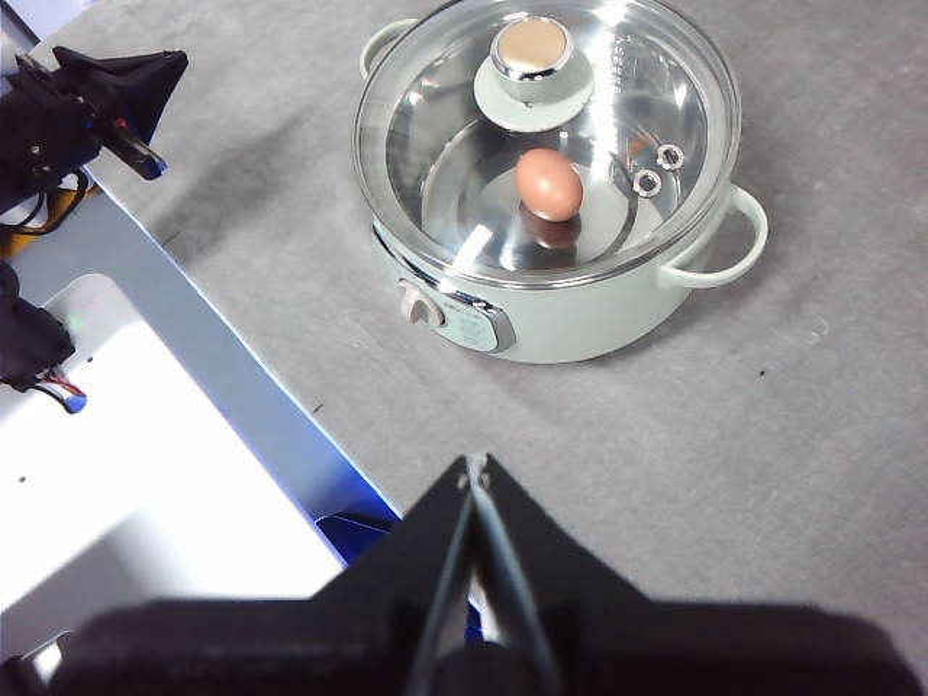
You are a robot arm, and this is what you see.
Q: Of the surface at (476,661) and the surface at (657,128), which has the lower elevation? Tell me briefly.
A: The surface at (657,128) is lower.
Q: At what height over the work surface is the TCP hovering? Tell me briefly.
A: The drop is 328 mm.
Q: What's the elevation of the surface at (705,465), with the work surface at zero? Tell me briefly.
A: It's 0 mm up.
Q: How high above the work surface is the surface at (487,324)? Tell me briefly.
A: Its height is 86 mm.
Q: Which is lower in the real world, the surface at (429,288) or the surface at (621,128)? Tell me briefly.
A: The surface at (621,128) is lower.
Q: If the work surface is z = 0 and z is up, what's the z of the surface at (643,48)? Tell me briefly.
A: It's 124 mm up.
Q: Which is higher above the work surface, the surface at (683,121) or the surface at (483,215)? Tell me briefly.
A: It's the surface at (683,121).
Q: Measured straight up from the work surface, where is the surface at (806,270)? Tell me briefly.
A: Its height is 0 mm.
